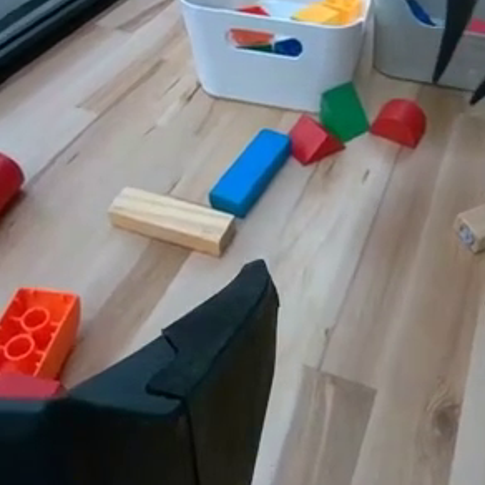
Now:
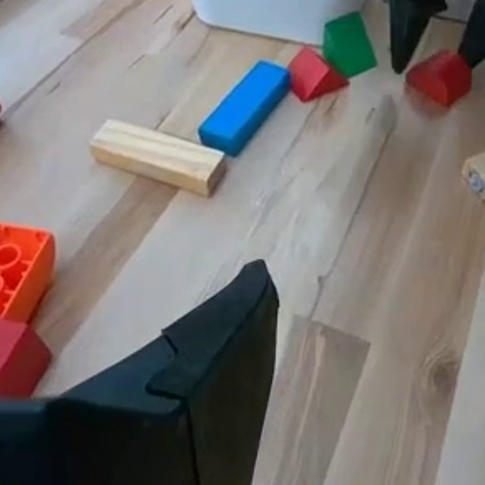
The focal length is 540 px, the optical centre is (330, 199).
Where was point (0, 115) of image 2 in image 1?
[23, 186]
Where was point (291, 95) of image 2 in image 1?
[292, 159]
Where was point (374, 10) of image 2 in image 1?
[365, 81]
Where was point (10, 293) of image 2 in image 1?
[41, 353]
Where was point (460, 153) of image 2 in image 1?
[451, 210]
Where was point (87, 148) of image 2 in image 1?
[105, 215]
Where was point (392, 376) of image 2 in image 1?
[398, 421]
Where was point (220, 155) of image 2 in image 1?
[229, 217]
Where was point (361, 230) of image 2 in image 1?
[362, 284]
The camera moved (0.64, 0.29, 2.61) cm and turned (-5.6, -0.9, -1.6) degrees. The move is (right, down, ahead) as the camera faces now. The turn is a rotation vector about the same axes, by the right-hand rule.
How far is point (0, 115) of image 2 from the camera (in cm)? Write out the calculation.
Match in image 1: (23, 186)
Lens distortion: small
Without the rotation = (23, 186) rotated by (5.6, 0.9, 1.6) degrees = (33, 125)
Parallax in x = 33 - 0 = 33 px
Pixels from centre = 33 - 330 = -297 px
Depth = (focal length * move right - pixels from centre * move ahead) / parallax = (540 * 0.64 - (-297) * 2.61) / 33 = (345.6 - (-775.17)) / 33 = 1120.77 / 33 = 34.0 cm
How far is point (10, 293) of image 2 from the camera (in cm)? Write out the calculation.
Match in image 1: (41, 353)
Lens distortion: small
Without the rotation = (41, 353) rotated by (5.6, 0.9, 1.6) degrees = (55, 289)
Parallax in x = 55 - 10 = 45 px
Pixels from centre = 55 - 330 = -275 px
Depth = (focal length * move right - pixels from centre * move ahead) / parallax = (540 * 0.64 - (-275) * 2.61) / 45 = (345.6 - (-717.75)) / 45 = 1063.35 / 45 = 23.6 cm
